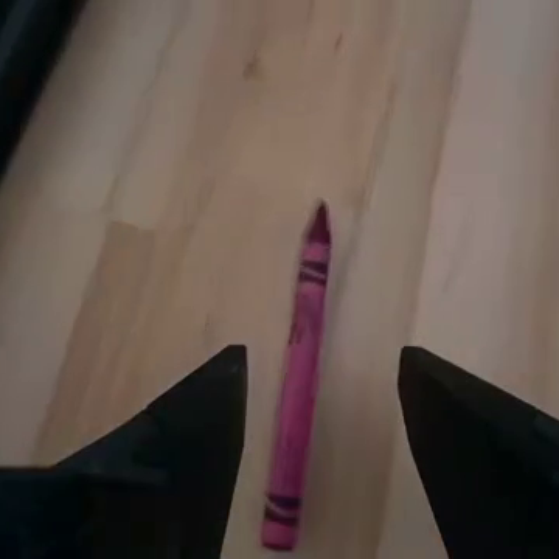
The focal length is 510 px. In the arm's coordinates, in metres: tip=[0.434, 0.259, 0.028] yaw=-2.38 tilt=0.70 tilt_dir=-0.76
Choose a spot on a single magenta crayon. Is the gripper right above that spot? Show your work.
Single magenta crayon: at (298, 365)
Where the gripper would land: (325, 390)
Error right in the image ≈ -0.007 m
Error up in the image ≈ 0.006 m
Image right, in the arm's axes = (cos(yaw), sin(yaw)) = (cos(-2.38), sin(-2.38)) = (-0.724, -0.690)
Image up, in the arm's axes = (-sin(yaw), cos(yaw)) = (0.690, -0.724)
Move = error right × image right + error up × image up = -0.007 × (-0.724, -0.690) + 0.006 × (0.690, -0.724) = (0.009, 0.000) m
Goal = tip + move = (0.434, 0.259) + (0.009, 0.000) = (0.443, 0.259) m
Distance to move = √(0.009² + 0.000²) = 0.009 m
Lined up (within 0.02 m)? 0.009 < 0.02, so yes
